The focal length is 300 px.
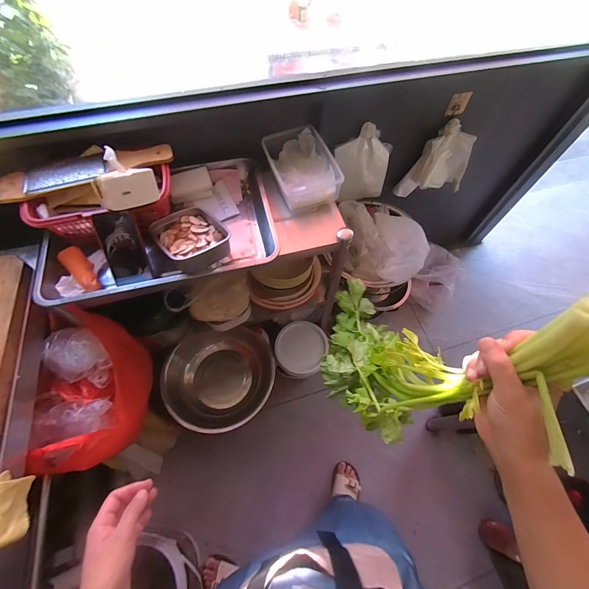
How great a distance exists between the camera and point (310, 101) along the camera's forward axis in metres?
0.903

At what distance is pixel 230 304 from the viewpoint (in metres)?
0.890

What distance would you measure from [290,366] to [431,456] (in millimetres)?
622

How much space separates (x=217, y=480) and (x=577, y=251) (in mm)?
2158

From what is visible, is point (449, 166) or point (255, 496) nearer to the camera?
point (449, 166)

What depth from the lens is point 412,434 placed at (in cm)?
116.1

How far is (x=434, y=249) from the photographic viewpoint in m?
1.345

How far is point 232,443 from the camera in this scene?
122.5cm

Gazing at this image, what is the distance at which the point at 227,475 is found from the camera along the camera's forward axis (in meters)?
1.193

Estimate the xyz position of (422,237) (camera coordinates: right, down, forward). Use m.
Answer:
(0.388, -0.175, 0.877)

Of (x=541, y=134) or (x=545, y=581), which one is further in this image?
(x=541, y=134)

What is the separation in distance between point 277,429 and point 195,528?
0.423 meters

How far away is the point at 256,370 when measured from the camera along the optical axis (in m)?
1.077

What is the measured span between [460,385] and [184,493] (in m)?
1.173

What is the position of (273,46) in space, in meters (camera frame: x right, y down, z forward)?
(-0.143, -1.742, 2.032)

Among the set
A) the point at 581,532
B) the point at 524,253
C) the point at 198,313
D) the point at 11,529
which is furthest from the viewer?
the point at 524,253

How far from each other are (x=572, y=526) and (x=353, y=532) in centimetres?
42.0

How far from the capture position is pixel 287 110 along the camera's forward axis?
0.905m

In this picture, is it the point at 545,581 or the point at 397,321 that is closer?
the point at 545,581

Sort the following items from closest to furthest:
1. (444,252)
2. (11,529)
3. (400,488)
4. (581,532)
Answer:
(581,532) → (11,529) → (400,488) → (444,252)

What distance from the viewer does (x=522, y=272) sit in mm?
1624

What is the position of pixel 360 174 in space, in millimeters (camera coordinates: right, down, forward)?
(209, -378, 909)

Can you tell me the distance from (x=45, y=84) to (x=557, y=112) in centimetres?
193.9
